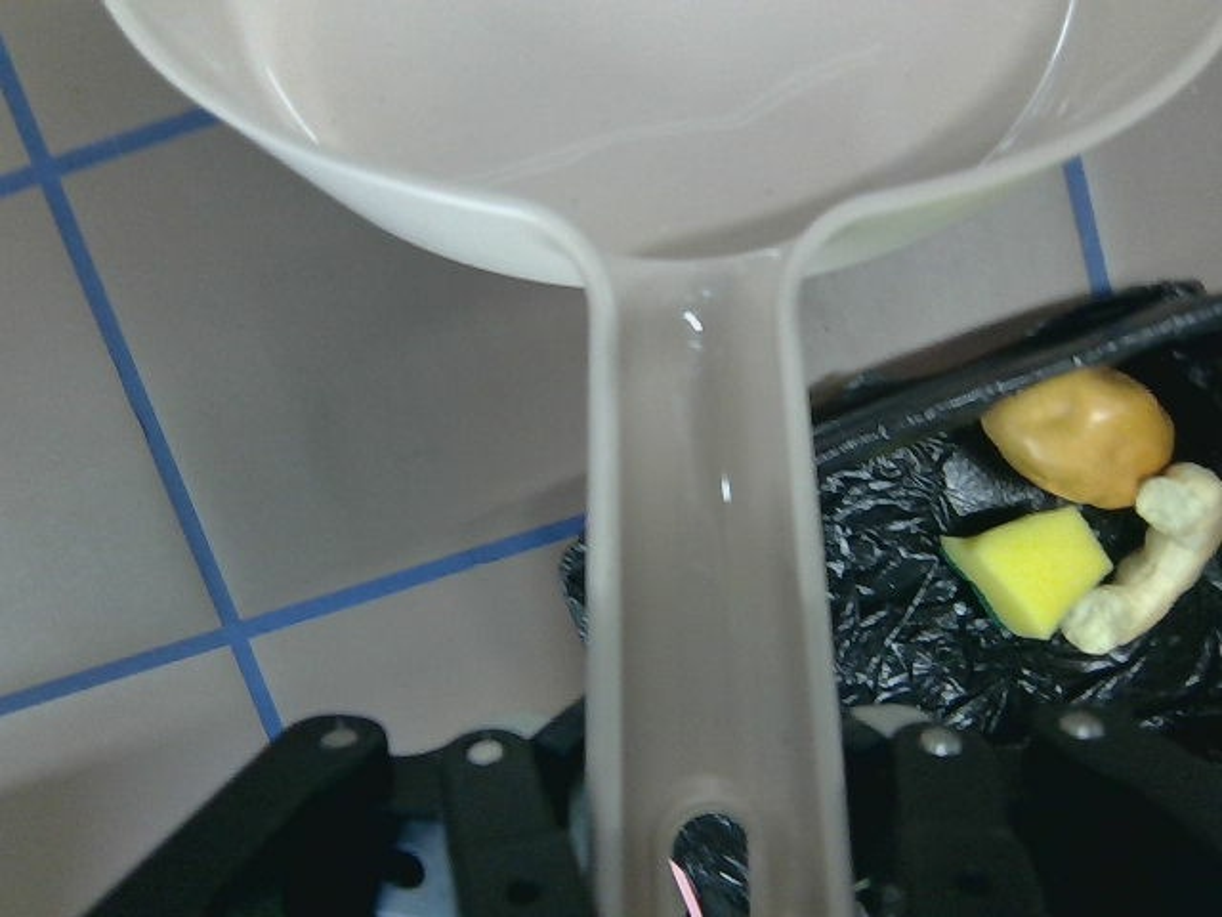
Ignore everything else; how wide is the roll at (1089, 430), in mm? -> Somewhere near 69 mm.
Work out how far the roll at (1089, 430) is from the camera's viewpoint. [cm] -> The camera is 40.1 cm from the roll at (1089, 430).
